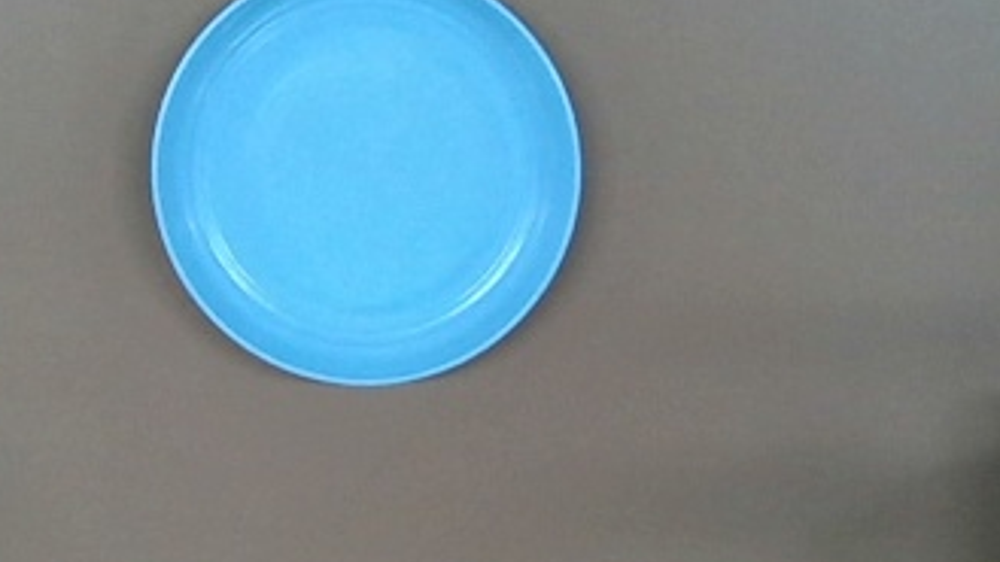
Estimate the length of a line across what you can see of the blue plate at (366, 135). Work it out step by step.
Actual size ≈ 19.7 cm
Opposite edges: (153, 171), (579, 171)
Size in pixels = 579 − 153 = 426 px
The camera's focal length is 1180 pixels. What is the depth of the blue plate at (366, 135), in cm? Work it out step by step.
Distance = focal length × actual size / size in pixels = 1180 × 19.7 / 426 = 54.6 cm
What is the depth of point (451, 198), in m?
0.557
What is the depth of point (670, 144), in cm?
55.6
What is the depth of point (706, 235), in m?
0.565
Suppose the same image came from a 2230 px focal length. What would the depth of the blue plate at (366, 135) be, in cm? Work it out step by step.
Distance = focal length × actual size / size in pixels = 2230 × 19.7 / 426 = 103.1 cm
